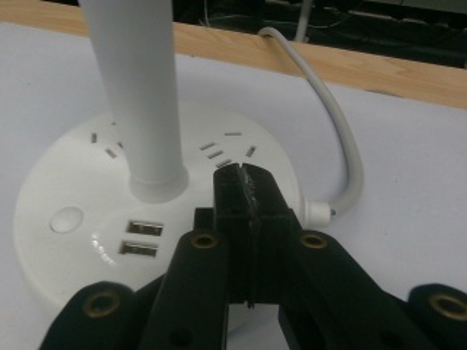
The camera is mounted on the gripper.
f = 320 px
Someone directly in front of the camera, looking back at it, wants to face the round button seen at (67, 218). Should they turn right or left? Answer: Right.
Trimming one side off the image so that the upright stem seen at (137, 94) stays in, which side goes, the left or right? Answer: Right.
